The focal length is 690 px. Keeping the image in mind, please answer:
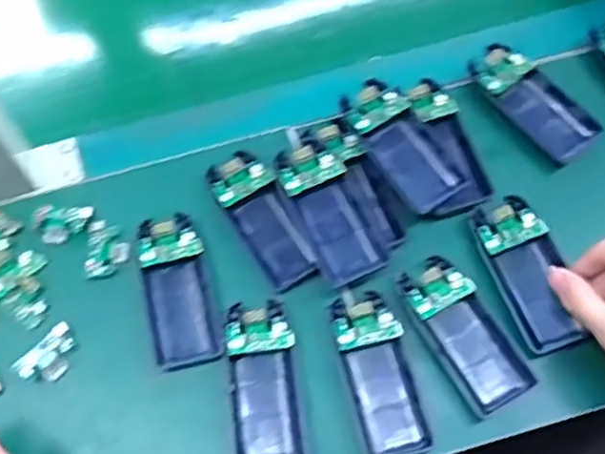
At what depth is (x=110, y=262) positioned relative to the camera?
18.34 inches

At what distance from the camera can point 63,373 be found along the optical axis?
0.442 metres

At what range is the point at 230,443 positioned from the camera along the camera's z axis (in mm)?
420

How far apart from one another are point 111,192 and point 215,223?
0.081 metres

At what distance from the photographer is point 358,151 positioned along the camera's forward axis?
1.596 ft

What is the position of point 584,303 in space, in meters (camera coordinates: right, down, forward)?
(0.172, 0.047, 0.427)

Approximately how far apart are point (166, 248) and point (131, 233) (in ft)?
0.109

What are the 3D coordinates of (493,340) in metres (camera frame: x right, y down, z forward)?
(0.122, 0.073, 0.447)

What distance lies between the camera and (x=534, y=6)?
628 mm

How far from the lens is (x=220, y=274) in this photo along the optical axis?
1.511 feet

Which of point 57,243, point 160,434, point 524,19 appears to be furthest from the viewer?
point 524,19

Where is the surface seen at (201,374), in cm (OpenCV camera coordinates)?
(-6.4, 9.4, 43.4)

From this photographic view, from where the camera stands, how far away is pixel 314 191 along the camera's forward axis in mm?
469

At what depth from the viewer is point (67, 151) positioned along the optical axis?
50.8 centimetres

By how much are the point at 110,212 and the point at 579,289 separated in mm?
316

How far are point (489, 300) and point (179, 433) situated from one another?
21.8 cm

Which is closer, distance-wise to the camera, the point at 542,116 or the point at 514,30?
the point at 542,116

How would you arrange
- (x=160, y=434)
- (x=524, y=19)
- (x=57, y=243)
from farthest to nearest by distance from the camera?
(x=524, y=19) > (x=57, y=243) > (x=160, y=434)

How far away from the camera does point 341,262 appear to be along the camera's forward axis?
1.475 ft

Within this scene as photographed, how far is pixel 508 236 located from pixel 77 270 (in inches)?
11.56

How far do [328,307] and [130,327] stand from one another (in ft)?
0.431

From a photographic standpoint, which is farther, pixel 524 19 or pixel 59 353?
pixel 524 19

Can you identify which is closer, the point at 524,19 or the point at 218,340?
the point at 218,340
